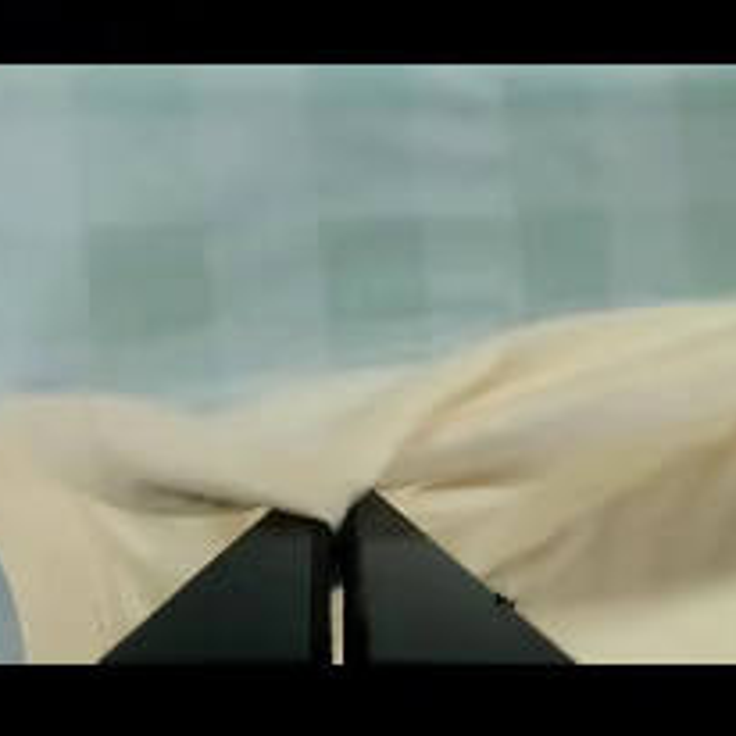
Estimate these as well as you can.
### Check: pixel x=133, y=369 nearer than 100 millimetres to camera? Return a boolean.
false

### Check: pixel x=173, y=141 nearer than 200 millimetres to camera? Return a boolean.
false

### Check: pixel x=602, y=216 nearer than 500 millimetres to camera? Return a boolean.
true

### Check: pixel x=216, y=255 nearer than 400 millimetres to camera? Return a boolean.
true

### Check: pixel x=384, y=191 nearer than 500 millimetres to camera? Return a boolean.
true

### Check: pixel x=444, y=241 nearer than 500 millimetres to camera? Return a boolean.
true

